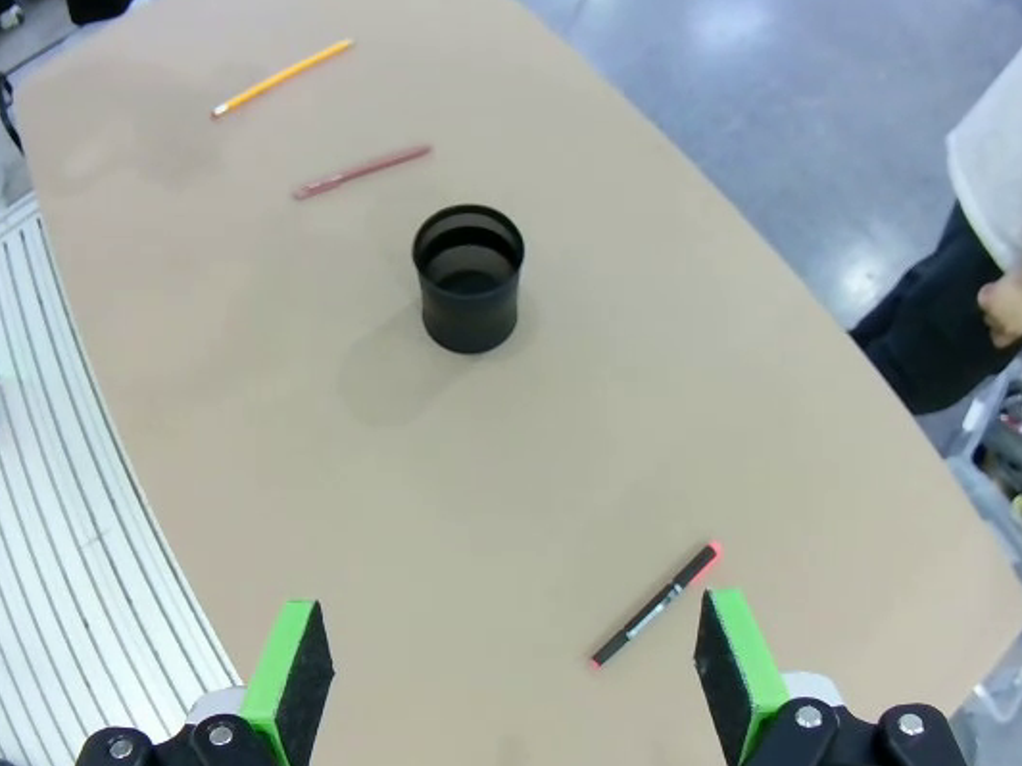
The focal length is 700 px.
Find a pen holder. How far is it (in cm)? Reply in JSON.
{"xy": [469, 248], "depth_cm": 55.2}
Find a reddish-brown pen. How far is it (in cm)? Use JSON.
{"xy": [406, 156], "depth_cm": 65.3}
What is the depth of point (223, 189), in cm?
63.9
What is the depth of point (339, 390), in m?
0.569
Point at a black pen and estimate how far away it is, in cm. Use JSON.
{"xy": [707, 555], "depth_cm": 52.0}
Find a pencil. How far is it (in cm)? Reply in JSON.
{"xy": [344, 43], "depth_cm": 71.0}
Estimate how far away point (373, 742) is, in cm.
47.4
